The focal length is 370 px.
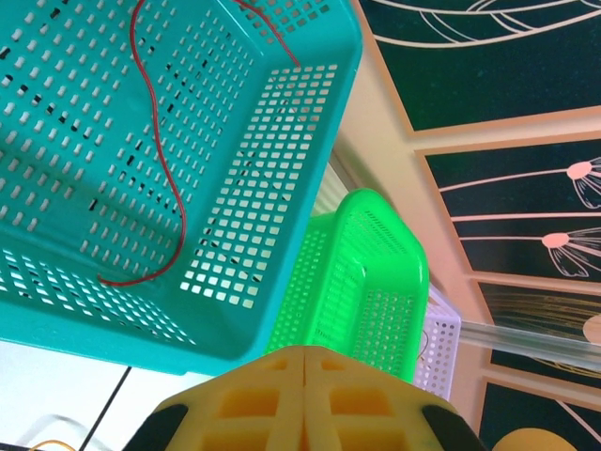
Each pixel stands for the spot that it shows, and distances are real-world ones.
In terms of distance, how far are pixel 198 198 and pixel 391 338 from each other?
1.148ft

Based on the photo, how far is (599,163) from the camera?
398mm

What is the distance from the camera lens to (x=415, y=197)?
57.2 centimetres

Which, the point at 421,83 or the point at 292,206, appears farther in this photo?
the point at 421,83

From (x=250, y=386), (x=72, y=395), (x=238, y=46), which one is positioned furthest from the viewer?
(x=238, y=46)

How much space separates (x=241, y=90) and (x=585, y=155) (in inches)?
14.73

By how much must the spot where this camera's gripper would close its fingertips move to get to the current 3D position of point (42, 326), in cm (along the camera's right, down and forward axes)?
(-11.8, 1.1, 7.4)

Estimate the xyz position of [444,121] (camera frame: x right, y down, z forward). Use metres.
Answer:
(0.171, -0.124, 0.433)

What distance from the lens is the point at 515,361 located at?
822 mm

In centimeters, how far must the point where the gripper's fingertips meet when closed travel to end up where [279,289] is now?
19.6

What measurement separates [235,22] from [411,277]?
15.95 inches

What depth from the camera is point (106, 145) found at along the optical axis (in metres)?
0.283

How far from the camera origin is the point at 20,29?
238 mm

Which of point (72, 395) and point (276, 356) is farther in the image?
point (72, 395)

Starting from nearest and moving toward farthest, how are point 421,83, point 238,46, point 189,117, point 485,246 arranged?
point 189,117
point 238,46
point 421,83
point 485,246

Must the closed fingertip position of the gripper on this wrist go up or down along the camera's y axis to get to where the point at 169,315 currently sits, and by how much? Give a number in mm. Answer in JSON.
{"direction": "down", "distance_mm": 33}

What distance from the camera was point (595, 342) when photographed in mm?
730

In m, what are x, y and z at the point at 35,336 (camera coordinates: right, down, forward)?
(-0.119, 0.049, 0.165)

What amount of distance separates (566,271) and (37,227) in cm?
68.6

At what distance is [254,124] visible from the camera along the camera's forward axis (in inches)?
14.68

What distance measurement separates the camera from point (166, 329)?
24.7 cm

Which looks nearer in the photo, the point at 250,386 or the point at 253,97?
the point at 250,386

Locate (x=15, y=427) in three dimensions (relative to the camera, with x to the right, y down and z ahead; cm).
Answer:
(-19.0, 13.5, 24.8)

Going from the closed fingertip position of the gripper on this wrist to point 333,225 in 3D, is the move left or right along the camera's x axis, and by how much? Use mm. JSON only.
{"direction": "right", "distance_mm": 33}

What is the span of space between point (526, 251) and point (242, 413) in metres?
0.621

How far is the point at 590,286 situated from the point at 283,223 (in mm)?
561

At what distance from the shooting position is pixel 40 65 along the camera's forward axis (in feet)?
0.812
